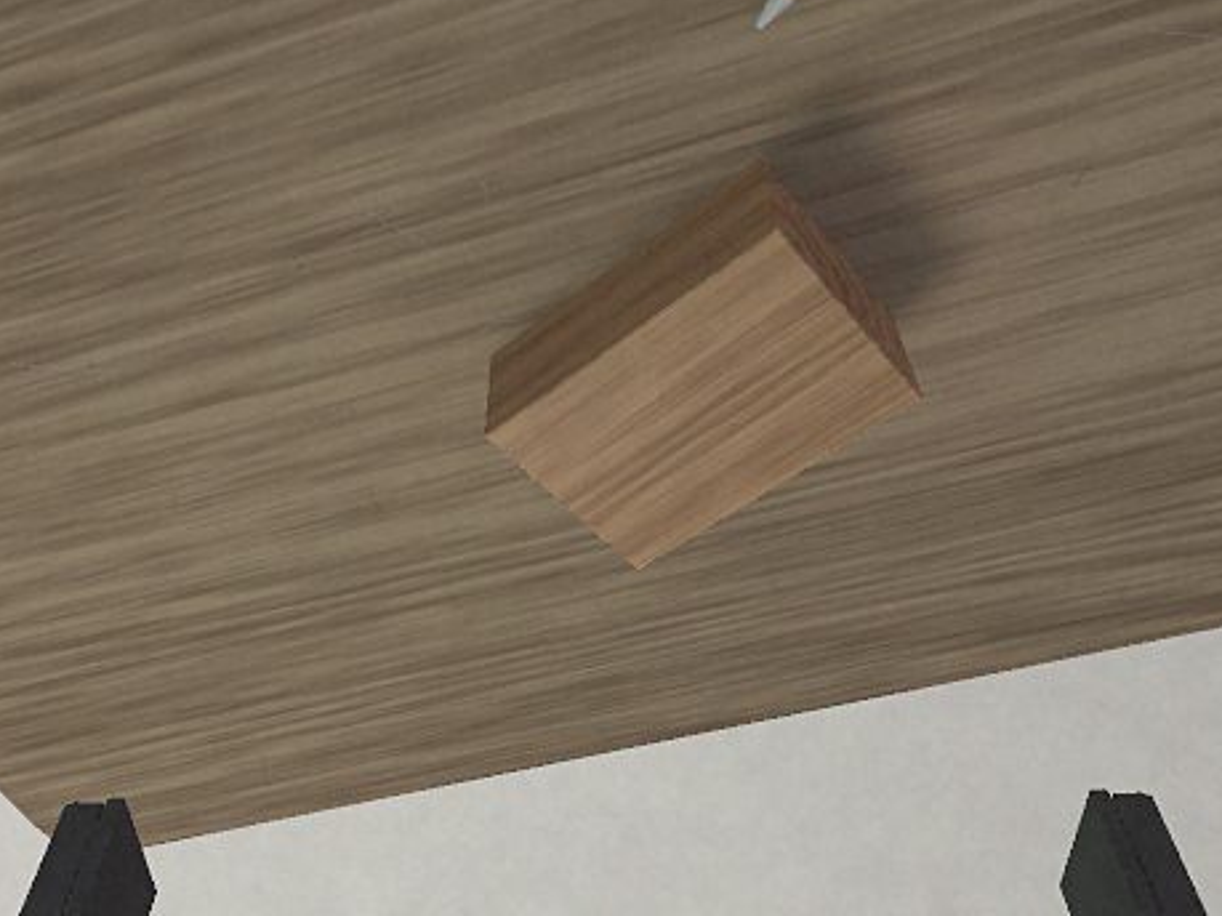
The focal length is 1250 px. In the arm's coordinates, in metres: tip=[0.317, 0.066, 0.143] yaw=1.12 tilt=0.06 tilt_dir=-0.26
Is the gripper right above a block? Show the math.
Block: at (698, 371)
Going straight down, the gripper lands at: (587, 256)
Offset right in the image ≈ 0.016 m
Offset up in the image ≈ -0.007 m
Image right, in the arm's axes = (cos(yaw), sin(yaw)) = (cos(1.12), sin(1.12)) = (0.436, 0.900)
Image up, in the arm's axes = (-sin(yaw), cos(yaw)) = (-0.900, 0.436)
Move = offset right · image right + offset up · image up = 0.016 · (0.436, 0.900) + (-0.007) · (-0.900, 0.436) = (0.013, 0.011) m
Target = tip + move = (0.317, 0.066) + (0.013, 0.011) = (0.330, 0.077) m
Length of the move = √(0.013² + 0.011²) = 0.017 m
Lined up (within 0.02 m)? 0.017 < 0.02, so yes
